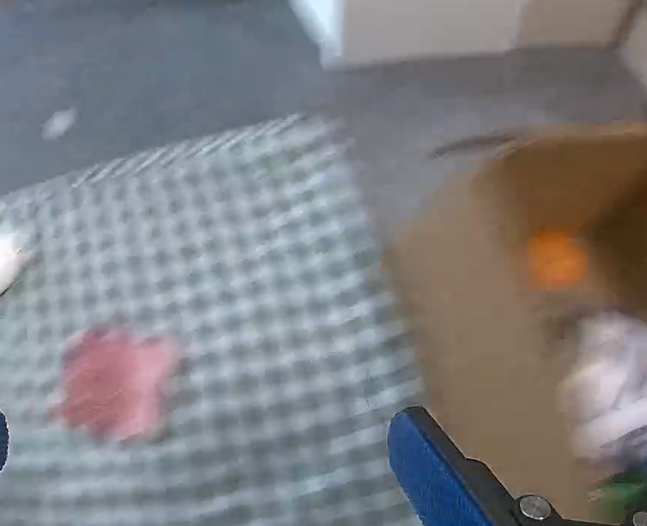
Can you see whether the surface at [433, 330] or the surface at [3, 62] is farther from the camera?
The surface at [3, 62]

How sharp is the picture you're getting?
Blurry, apparently from motion

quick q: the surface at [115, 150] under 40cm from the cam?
No

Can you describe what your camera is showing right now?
A grey-and-white checked cloth is spread over a grey surface, with a crumpled pinkish-red item lying on it. To the right is an open cardboard box holding an orange item and some whitish and green things. Parts of a gripper with blue pads show at the lower edges of the view.

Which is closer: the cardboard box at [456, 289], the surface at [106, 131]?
The cardboard box at [456, 289]

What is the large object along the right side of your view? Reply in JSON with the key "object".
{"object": "open cardboard box"}

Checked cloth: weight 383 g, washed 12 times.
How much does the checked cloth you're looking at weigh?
383 g

